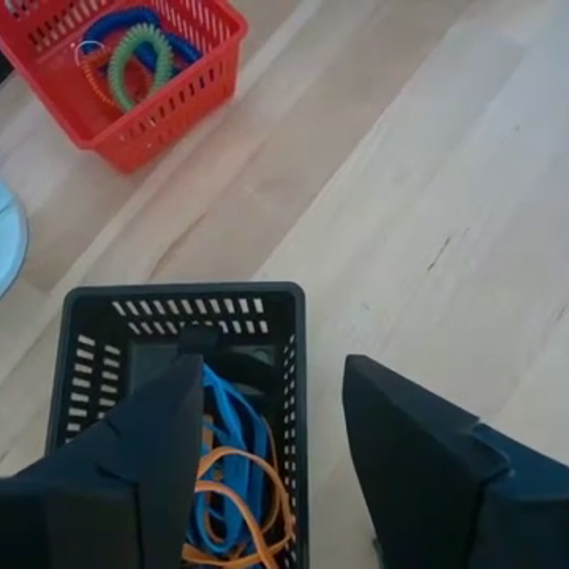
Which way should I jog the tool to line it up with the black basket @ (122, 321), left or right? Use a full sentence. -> To bring the tool in line with the black basket @ (122, 321), nudge it left.
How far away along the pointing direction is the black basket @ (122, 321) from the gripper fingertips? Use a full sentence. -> The axial distance from the jaws to the black basket @ (122, 321) is 145 mm.
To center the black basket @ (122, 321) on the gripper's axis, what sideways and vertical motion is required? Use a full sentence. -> The alignment correction needed for the black basket @ (122, 321) in the gripper's own frame is 63 mm to the left and 50 mm down.
